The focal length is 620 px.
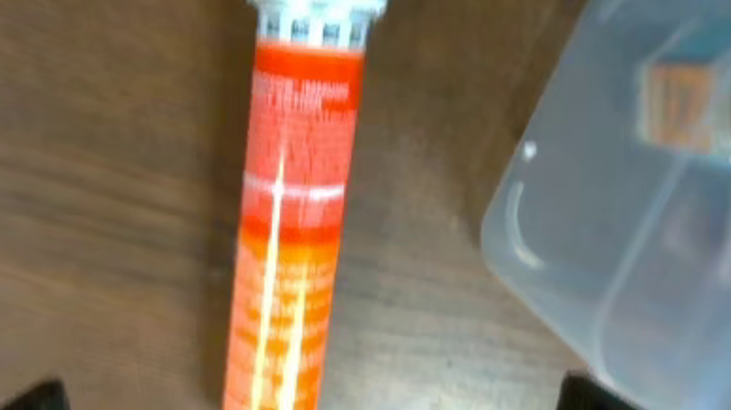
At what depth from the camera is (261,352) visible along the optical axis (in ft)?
0.55

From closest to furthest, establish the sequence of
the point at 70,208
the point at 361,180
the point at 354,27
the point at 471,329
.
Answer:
1. the point at 354,27
2. the point at 70,208
3. the point at 361,180
4. the point at 471,329

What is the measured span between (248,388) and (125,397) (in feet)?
0.15

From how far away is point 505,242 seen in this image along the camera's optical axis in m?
0.21

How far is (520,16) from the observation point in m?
0.19

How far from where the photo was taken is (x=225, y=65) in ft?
0.56

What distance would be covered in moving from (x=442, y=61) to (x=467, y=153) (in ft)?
0.10

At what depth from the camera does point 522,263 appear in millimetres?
213

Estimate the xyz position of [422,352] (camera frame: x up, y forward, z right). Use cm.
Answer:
(-5.0, 21.3, 1.9)

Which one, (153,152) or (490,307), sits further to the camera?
(490,307)

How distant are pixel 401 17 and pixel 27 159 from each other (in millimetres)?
114

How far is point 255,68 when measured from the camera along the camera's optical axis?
15.3 centimetres

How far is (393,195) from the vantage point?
19.7 centimetres

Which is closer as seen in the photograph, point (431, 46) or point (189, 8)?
point (189, 8)

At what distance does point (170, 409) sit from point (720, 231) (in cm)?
20.1

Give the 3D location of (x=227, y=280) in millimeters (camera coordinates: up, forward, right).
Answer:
(-23, 187, -43)

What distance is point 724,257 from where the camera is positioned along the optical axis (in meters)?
0.23

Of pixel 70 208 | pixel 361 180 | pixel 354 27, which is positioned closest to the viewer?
pixel 354 27

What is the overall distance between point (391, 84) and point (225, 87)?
50 millimetres

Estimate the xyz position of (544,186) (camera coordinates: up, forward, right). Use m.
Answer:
(0.006, 0.208, 0.059)

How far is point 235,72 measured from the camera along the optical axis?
172 millimetres

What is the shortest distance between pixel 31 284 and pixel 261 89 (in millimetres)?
91

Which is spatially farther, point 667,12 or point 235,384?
point 667,12
